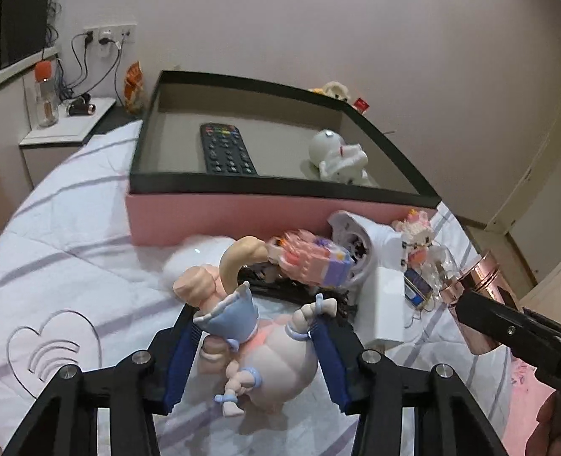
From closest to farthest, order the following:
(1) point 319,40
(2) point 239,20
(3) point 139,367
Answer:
(3) point 139,367
(2) point 239,20
(1) point 319,40

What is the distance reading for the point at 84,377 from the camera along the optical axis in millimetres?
56

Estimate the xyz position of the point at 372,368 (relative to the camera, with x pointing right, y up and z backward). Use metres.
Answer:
(0.030, -0.043, -0.070)

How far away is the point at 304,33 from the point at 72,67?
1012mm

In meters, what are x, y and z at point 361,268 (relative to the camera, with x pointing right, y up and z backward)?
(0.057, -0.027, -0.174)

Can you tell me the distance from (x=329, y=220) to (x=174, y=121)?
222mm

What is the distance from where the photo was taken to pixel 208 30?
2.595 feet

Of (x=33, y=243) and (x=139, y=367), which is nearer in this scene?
(x=139, y=367)

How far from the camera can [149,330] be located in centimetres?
12.1

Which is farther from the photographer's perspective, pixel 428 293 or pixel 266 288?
pixel 428 293

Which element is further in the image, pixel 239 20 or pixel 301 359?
pixel 239 20

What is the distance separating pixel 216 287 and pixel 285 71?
1.16 metres

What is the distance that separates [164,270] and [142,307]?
0.092 feet

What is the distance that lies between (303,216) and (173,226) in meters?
0.09

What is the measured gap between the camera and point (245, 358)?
3.71 inches

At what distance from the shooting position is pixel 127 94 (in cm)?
80.0

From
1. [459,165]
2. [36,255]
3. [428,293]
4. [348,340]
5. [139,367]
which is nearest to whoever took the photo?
[139,367]

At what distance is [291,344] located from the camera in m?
0.10

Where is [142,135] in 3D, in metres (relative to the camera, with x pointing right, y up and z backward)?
(-0.095, 0.067, -0.156)

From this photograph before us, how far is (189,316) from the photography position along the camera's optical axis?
0.306ft

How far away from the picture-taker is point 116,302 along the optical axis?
0.12 metres

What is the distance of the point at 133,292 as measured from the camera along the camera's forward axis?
13.2cm

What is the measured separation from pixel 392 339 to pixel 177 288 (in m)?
0.12
